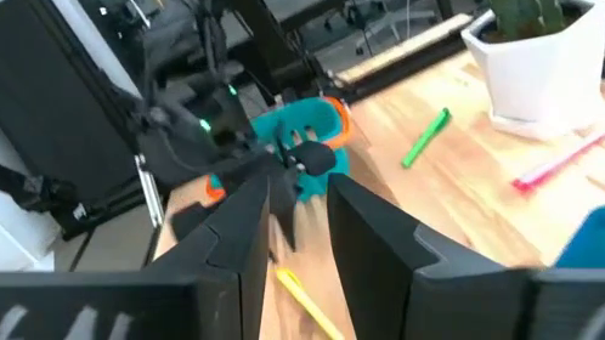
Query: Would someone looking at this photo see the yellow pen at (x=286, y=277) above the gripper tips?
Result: No.
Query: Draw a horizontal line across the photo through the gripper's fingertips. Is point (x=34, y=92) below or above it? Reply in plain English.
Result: In the photo, point (x=34, y=92) is above the gripper's fingertips.
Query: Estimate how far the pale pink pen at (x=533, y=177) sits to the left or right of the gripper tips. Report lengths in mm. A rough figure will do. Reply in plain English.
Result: For the pale pink pen at (x=533, y=177): 292 mm to the right.
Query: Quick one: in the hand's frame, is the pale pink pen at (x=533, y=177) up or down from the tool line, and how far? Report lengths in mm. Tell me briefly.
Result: Move 160 mm down.
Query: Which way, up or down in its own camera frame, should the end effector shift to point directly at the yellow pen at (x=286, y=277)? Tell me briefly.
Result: It's down.
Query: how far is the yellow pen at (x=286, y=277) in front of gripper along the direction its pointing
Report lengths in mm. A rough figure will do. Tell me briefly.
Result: 293 mm from the fingertips.
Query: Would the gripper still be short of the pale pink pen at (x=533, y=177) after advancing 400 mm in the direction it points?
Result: No
